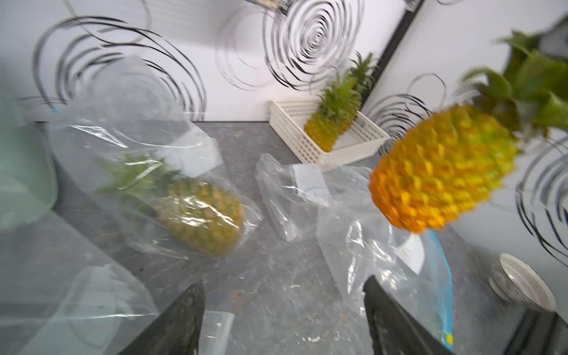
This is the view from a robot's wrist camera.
> What translation, sideways and vertical only, points the jaws at the pineapple at [338, 110]?
Right: 13 cm, up: 1 cm.
> how far do the fingers have to go forward to get to the pineapple at [338, 110]
43 cm.
